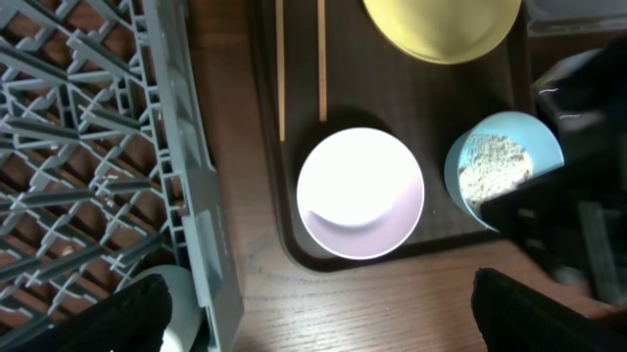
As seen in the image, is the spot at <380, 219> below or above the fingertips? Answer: In the image, the spot at <380, 219> is above the fingertips.
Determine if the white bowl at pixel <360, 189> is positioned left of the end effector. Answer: no
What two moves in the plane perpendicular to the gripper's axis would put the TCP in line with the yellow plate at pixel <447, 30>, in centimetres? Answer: Shift 14.4 cm right and 6.4 cm up.
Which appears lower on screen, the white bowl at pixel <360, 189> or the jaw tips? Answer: In the camera image, the jaw tips appear lower than the white bowl at pixel <360, 189>.
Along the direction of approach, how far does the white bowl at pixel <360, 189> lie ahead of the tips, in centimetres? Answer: Around 22.4 cm to go.
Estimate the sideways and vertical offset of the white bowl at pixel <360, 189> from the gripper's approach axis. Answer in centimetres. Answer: It's 4.6 cm right and 8.6 cm down in the gripper's frame.
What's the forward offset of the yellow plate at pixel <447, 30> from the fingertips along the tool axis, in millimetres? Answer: About 314 mm along the axis.
